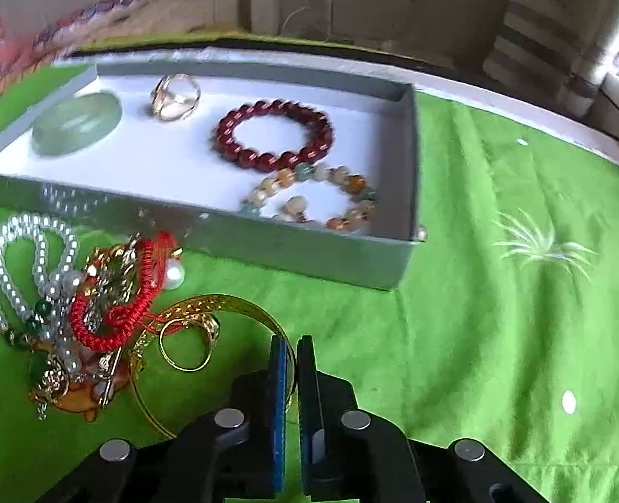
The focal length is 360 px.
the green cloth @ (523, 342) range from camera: 5.5 inches
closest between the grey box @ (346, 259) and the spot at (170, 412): the spot at (170, 412)
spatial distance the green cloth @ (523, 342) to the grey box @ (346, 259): 3.5 inches
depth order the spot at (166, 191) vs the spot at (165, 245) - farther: the spot at (166, 191)
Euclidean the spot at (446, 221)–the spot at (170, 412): 6.4 inches
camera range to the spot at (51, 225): 6.5 inches
